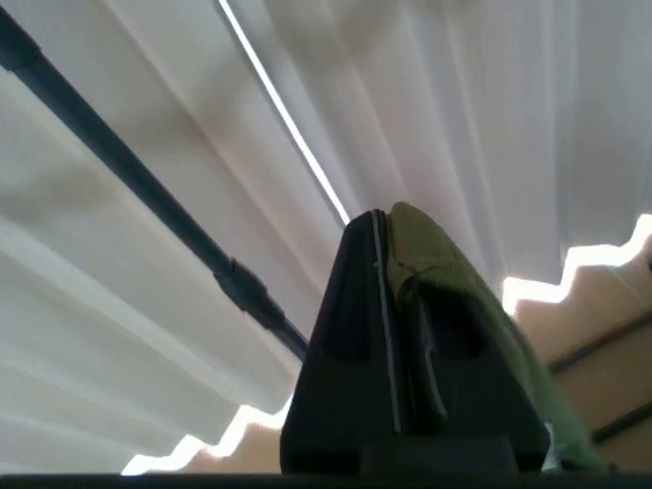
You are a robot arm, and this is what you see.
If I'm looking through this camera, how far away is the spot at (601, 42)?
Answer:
0.677 meters
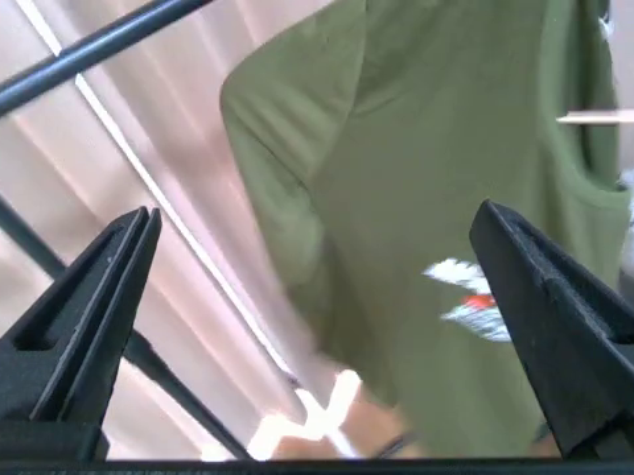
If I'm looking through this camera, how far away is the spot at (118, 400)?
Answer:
0.924 meters
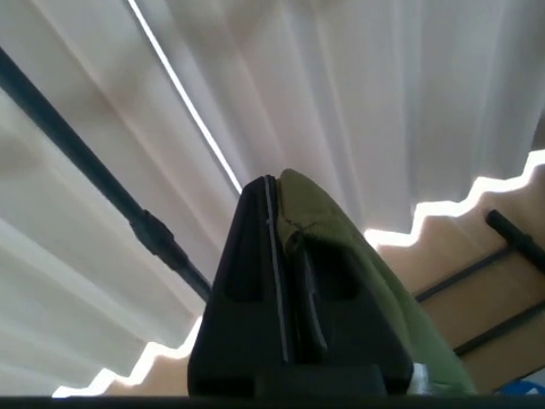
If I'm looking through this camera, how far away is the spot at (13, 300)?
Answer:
0.804 meters
